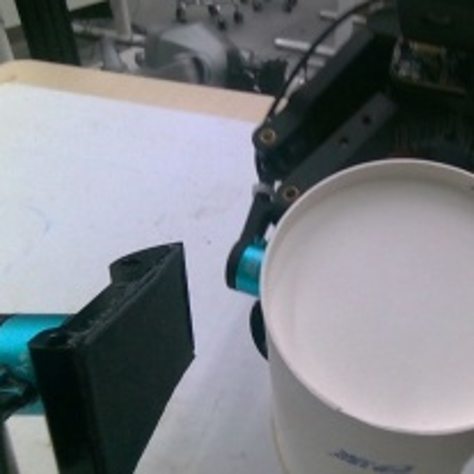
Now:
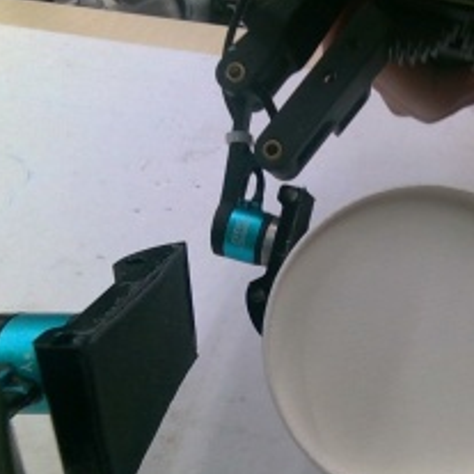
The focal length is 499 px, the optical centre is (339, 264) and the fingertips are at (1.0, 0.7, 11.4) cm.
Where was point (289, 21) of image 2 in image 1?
[314, 103]
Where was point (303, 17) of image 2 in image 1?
[325, 100]
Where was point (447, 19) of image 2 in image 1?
[443, 106]
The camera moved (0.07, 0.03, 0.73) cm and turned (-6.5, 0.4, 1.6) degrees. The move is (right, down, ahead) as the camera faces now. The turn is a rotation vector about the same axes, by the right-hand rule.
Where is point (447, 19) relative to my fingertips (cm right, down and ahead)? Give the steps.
Match in image 1: (443, 106)
Lens distortion: small, but the parallax is too slight for a reliable depth
Depth by eye ≈ 12.1 cm
Right of the camera = (x - centre x) * depth / focal length = (447 - 339) * 12.1 / 499 = 2.6 cm
Down from the camera = (y - centre y) * depth / focal length = (19 - 264) * 12.1 / 499 = -5.9 cm
From the fingertips = (right, down, depth) - fingertips = (2.6, -5.9, 12.1) - (1.0, 0.7, 11.4) = (1.6, -6.6, 0.7) cm
Would the fingertips close on that exact spot? no
